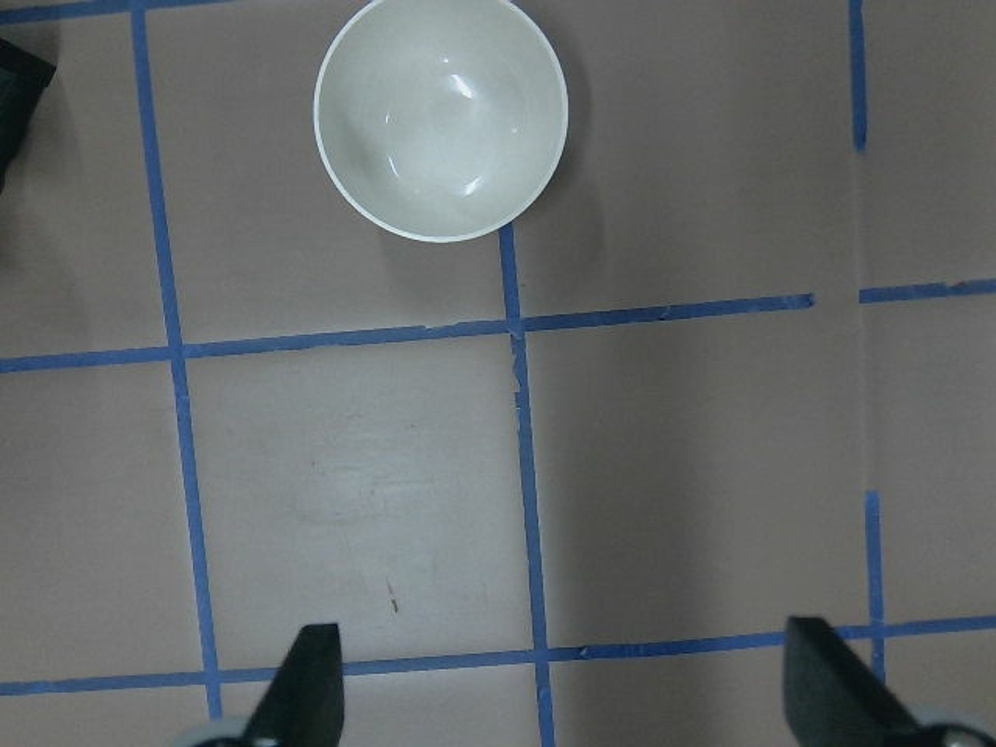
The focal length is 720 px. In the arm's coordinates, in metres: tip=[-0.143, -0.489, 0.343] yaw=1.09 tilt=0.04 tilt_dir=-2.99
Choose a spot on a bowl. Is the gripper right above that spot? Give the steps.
Bowl: pixel (441, 94)
Going straight down, the gripper lands at: (531, 419)
Error right in the image ≈ -0.059 m
Error up in the image ≈ 0.224 m
Image right, in the arm's axes = (cos(yaw), sin(yaw)) = (cos(1.09), sin(1.09)) = (0.462, 0.887)
Image up, in the arm's axes = (-sin(yaw), cos(yaw)) = (-0.887, 0.462)
Move = error right * image right + error up * image up = -0.059 * (0.462, 0.887) + 0.224 * (-0.887, 0.462) = (-0.226, 0.051) m
New position = tip + move = (-0.143, -0.489) + (-0.226, 0.051) = (-0.369, -0.438) m
Length of the move = sqrt((-0.226)^2 + 0.051^2) = 0.232 m
Lined up (within 0.02 m)? 0.232 >= 0.02, so no
